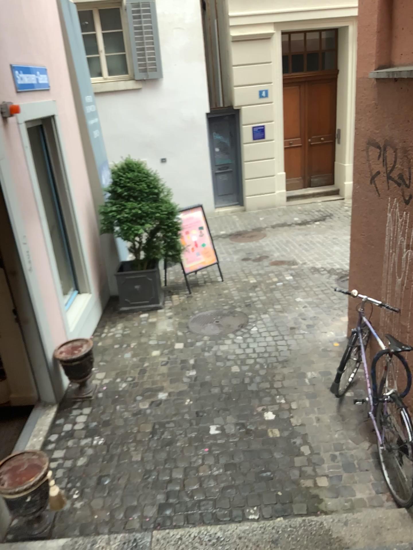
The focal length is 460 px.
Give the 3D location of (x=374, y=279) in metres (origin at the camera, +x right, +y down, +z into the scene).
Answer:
(1.35, 0.08, 3.69)

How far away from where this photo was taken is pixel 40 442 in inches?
145

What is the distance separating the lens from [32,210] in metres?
3.84

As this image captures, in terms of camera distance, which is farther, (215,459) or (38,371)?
(38,371)

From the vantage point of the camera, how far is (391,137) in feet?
10.4

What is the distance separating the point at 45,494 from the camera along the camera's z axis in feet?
9.38

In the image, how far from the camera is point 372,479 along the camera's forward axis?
10.0 ft

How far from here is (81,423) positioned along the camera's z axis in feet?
12.7

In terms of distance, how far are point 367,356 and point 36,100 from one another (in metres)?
3.65

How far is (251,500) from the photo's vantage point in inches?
118

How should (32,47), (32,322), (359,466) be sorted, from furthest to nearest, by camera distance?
(32,47)
(32,322)
(359,466)

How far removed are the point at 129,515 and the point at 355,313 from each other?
246 centimetres

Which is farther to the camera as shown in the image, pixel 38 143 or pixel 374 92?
pixel 38 143

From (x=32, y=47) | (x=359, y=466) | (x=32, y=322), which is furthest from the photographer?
(x=32, y=47)

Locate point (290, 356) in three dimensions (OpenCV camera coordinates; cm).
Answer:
(83, 85, 449)

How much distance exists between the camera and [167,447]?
11.6ft

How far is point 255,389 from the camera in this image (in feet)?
13.4

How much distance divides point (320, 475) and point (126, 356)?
2.37m

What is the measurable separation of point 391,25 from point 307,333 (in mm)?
2888

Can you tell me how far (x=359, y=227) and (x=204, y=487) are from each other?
7.50ft

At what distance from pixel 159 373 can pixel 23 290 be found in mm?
1501

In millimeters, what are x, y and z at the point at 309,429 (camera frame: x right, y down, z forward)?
(802, 1239, 3555)
